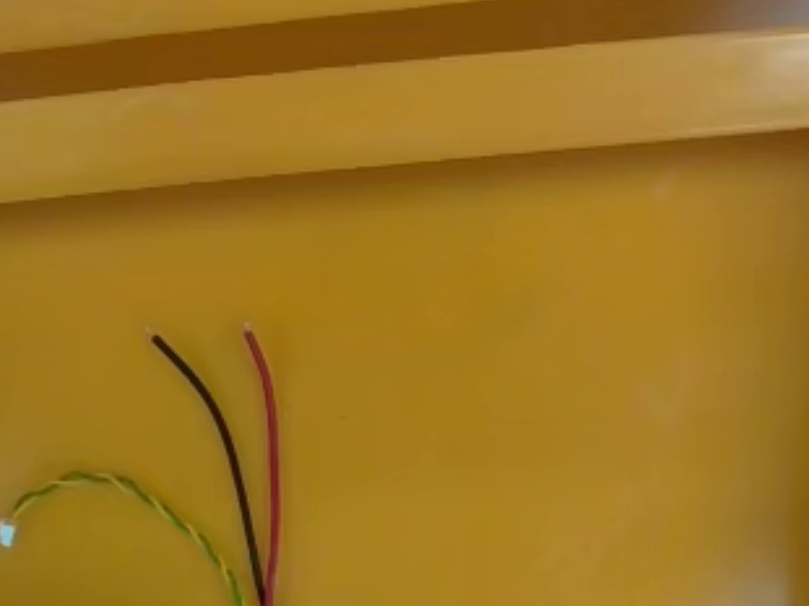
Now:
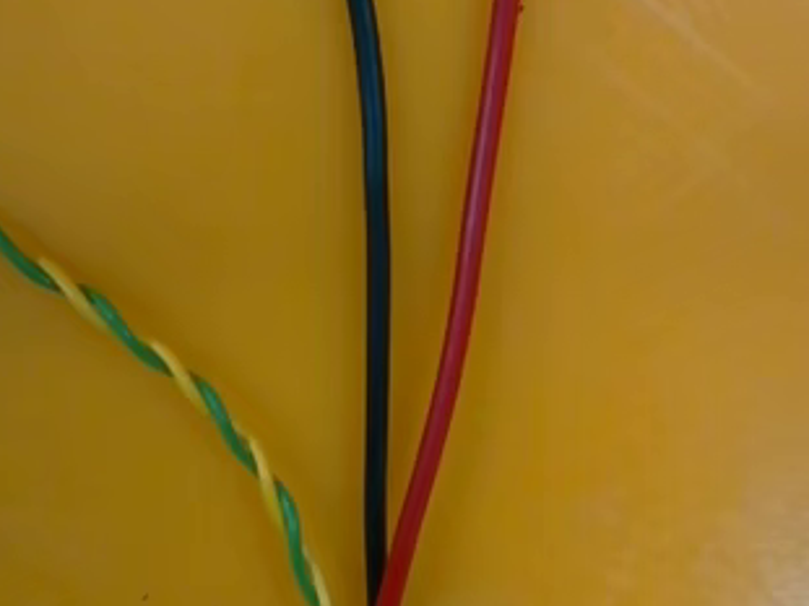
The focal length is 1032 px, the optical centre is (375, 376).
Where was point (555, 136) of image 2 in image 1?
[358, 454]
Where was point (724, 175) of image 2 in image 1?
[414, 464]
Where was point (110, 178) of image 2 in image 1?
[213, 469]
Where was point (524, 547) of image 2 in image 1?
[358, 585]
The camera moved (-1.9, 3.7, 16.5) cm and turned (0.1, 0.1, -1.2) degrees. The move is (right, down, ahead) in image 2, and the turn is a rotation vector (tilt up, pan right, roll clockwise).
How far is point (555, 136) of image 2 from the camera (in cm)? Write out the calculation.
Match in image 1: (358, 454)
Lens distortion: small
With the camera's turn undone = (358, 454) rotated by (-0.1, -0.1, 1.2) degrees = (355, 455)
Disparity in y = 455 - 136 = 319 px
Pixels from centre = 455 - 376 = 79 px
Depth = (focal length * move down - pixels from centre * move ahead) / disparity = (1032 * 3.7 - 79 * 16.5) / 319 = (3818.4 - 1303.5) / 319 = 2514.9 / 319 = 7.9 cm
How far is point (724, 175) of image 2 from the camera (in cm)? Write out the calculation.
Match in image 1: (414, 464)
Lens distortion: small
With the camera's turn undone = (414, 464) rotated by (-0.1, -0.1, 1.2) degrees = (410, 467)
Disparity in x = 410 - 724 = -314 px
Pixels from centre = 410 - 375 = 35 px
Depth = (focal length * move right - pixels from centre * move ahead) / disparity = (1032 * (-1.9) - 35 * 16.5) / (-314) = (-1960.8 - 577.5) / (-314) = -2538.3 / (-314) = 8.1 cm
